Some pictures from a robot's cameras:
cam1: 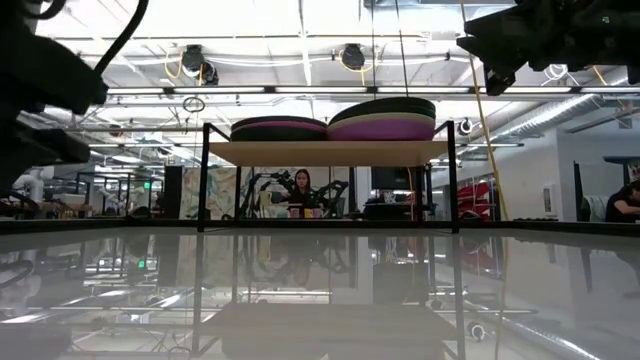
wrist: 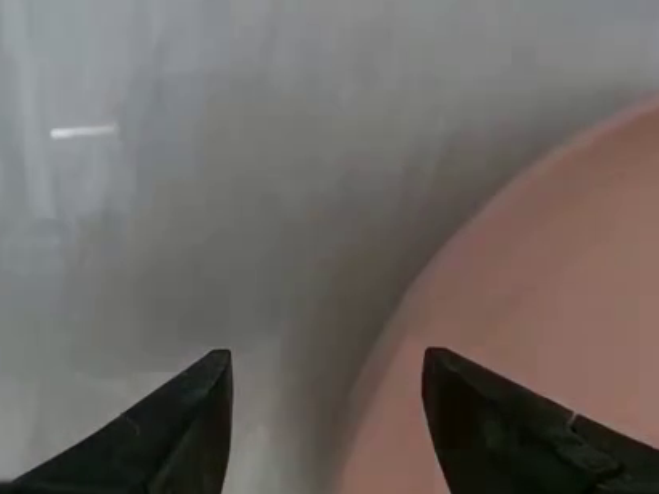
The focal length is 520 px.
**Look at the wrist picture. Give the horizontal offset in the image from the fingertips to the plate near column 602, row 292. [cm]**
Right 7.3 centimeters

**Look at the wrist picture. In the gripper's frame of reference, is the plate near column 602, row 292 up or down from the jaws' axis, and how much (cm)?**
Up 0.6 centimeters

